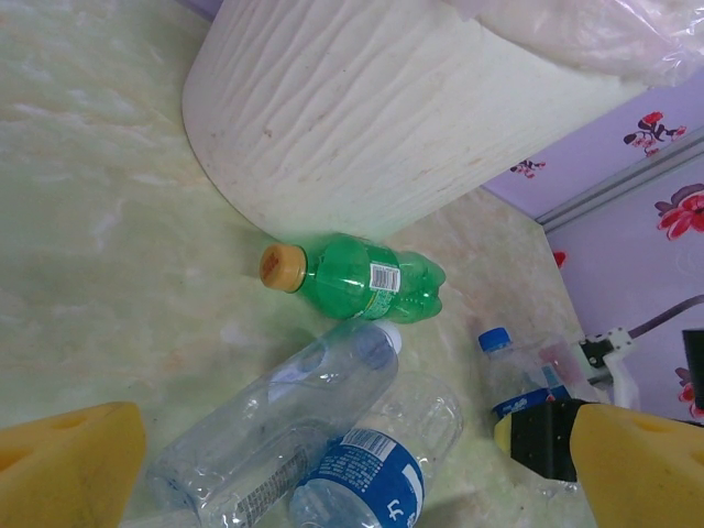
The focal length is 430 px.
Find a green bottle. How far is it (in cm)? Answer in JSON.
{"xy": [353, 277], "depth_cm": 29.3}
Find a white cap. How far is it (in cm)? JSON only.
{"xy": [389, 329], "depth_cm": 31.3}
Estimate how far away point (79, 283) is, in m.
0.23
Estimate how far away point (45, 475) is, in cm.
6.6
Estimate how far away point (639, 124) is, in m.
0.66
